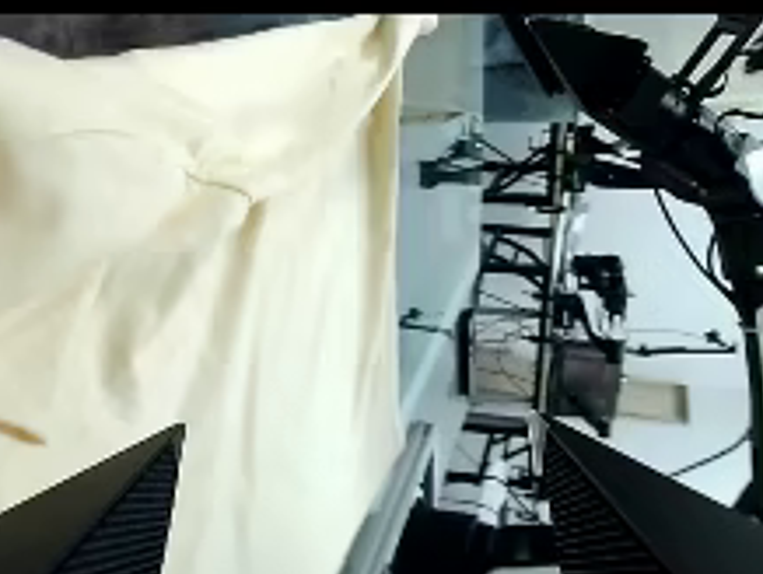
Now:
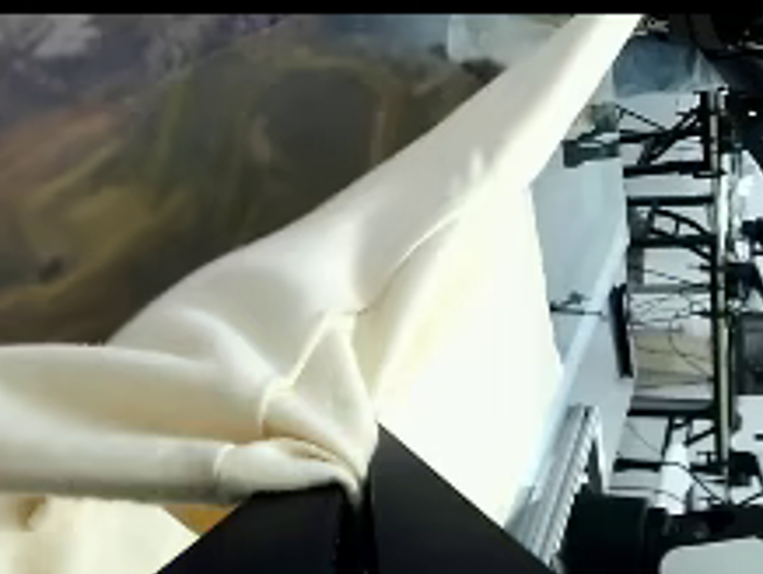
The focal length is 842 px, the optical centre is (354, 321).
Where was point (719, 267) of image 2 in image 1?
[550, 297]
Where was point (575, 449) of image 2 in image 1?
[413, 465]
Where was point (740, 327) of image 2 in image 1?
[561, 353]
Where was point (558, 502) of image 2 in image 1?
[394, 517]
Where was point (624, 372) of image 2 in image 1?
[462, 391]
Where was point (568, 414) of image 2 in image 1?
[410, 431]
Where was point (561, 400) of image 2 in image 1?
[405, 417]
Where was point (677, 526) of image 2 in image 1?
[503, 545]
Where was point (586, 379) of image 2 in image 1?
[430, 396]
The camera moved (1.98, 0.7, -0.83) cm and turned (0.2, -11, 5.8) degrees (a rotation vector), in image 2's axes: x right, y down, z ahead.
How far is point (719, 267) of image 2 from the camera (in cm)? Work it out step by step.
In image 1: (550, 297)
Lens distortion: small
Corrected for the turn = (550, 297) rotated by (-0.2, 11, -5.8) degrees = (727, 269)
Shift in x = 727 − 719 = 8 px, too small to triangulate
Depth ≈ 269.7 cm
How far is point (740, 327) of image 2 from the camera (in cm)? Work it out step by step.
In image 1: (561, 353)
Lens distortion: small
Corrected for the turn = (561, 353) rotated by (-0.2, 11, -5.8) degrees = (746, 327)
Shift in x = 746 − 740 = 6 px, too small to triangulate
Depth ≈ 301.4 cm
